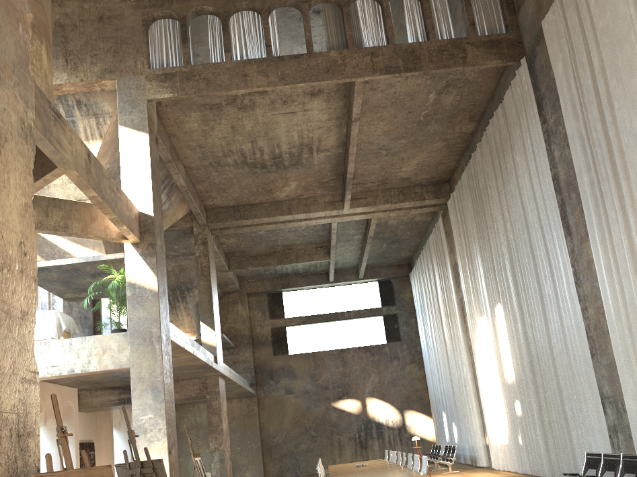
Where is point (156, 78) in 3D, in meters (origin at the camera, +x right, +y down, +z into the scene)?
(-3.38, -3.31, 12.88)

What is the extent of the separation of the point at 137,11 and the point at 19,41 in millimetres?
8687

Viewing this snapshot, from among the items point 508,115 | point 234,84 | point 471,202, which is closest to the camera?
point 234,84

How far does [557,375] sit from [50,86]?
34.5 feet

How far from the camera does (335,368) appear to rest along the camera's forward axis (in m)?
27.3

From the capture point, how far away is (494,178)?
14.9 m

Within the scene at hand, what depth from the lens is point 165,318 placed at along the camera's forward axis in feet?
38.1

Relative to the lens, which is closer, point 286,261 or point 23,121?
point 23,121

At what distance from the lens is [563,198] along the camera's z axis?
38.0ft

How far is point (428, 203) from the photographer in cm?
2008

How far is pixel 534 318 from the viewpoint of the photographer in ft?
42.8

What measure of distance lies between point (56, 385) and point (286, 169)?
886 cm

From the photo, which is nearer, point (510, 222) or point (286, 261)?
point (510, 222)

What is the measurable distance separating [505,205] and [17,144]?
459 inches

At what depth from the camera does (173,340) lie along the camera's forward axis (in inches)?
473

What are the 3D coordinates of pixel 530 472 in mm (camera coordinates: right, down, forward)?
(5198, 5718, 13849)

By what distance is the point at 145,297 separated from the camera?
1132 centimetres

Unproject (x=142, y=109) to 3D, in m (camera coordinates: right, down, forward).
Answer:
(-3.63, -2.63, 12.64)

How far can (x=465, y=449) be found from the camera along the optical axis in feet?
66.4

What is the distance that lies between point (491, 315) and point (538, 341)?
10.1ft

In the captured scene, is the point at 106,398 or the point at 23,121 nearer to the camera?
the point at 23,121

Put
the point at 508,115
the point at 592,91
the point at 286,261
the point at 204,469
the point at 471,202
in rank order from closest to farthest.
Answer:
the point at 592,91, the point at 204,469, the point at 508,115, the point at 471,202, the point at 286,261

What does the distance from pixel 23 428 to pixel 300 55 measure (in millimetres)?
10326
